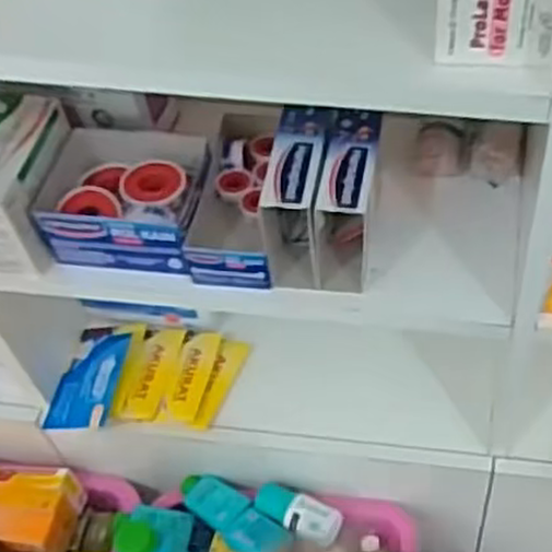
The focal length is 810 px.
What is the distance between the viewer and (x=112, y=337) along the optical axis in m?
0.93

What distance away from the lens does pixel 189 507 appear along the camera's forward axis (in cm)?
89.0

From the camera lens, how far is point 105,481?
0.96 m

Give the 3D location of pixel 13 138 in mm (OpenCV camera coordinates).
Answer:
(-205, -104, 721)

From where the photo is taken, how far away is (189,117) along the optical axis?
0.86m

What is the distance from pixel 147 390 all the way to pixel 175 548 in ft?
0.56

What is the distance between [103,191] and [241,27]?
0.641ft

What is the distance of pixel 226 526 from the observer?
852 millimetres

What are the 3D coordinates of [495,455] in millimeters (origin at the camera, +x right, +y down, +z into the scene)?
(228, 186, 800)

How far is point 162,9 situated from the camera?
622mm

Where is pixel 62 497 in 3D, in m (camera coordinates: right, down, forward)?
(-0.230, 0.246, 0.905)

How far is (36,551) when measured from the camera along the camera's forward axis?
2.797 ft

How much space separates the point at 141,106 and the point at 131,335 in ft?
0.87

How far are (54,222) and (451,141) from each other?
34.8 cm

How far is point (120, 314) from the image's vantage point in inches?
37.51

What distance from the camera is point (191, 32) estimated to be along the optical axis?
24.68 inches
